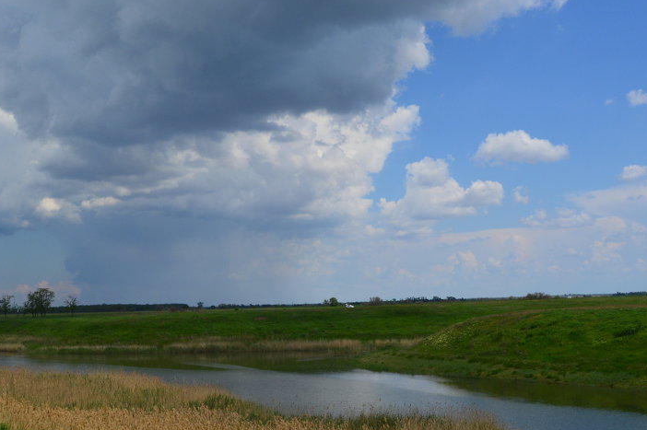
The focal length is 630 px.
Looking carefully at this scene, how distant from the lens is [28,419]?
59.1 ft

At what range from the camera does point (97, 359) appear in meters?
72.3

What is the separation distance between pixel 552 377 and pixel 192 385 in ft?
94.6

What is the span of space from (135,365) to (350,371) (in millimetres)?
22698

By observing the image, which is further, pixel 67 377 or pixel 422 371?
pixel 422 371

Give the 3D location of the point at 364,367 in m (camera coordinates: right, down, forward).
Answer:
(3.91, 15.42, 63.01)

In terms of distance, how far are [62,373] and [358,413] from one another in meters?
22.3

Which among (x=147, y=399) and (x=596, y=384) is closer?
(x=147, y=399)

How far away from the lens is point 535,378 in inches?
2013

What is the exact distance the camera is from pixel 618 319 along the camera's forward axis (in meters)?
62.3

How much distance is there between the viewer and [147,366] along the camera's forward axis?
61277mm

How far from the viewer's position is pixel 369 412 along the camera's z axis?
102 feet

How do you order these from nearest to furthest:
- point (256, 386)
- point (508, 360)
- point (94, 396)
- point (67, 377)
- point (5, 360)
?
point (94, 396) < point (67, 377) < point (256, 386) < point (508, 360) < point (5, 360)

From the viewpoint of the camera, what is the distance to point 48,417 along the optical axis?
19.0 m

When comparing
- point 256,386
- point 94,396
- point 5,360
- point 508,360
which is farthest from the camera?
point 5,360

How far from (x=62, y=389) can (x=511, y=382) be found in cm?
3478

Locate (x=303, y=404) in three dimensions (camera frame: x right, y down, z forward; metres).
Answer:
(-1.16, 10.50, 34.15)

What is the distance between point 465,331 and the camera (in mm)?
73969

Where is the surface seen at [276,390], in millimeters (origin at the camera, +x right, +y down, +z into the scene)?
(-3208, 11928, 41649)

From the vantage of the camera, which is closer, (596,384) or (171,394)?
(171,394)

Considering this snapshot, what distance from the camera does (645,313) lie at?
63.3 m

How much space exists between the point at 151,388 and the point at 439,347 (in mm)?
44062

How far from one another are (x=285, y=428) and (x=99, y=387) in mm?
15645
